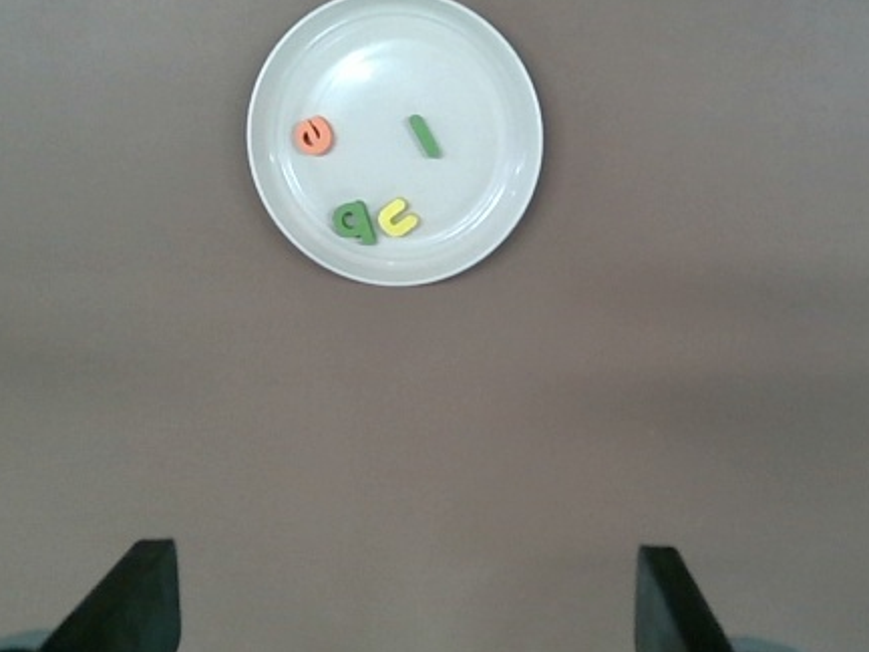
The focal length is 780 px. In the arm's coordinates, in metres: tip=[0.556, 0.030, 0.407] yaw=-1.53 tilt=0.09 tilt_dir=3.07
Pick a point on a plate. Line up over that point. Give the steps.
Plate: pixel (395, 113)
Going straight down, the gripper lands at: (450, 249)
Error right in the picture: about -0.036 m
Error up in the picture: about 0.095 m
Picture right, in the arm's axes = (cos(yaw), sin(yaw)) = (cos(-1.53), sin(-1.53)) = (0.041, -0.999)
Picture up, in the arm's axes = (-sin(yaw), cos(yaw)) = (0.999, 0.041)
Move = error right * picture right + error up * picture up = -0.036 * (0.041, -0.999) + 0.095 * (0.999, 0.041) = (0.093, 0.040) m
New position = tip + move = (0.556, 0.030) + (0.093, 0.040) = (0.649, 0.070) m
Length of the move = sqrt(0.093^2 + 0.040^2) = 0.101 m
Lined up to begin with (within 0.02 m)? 0.101 >= 0.02, so no
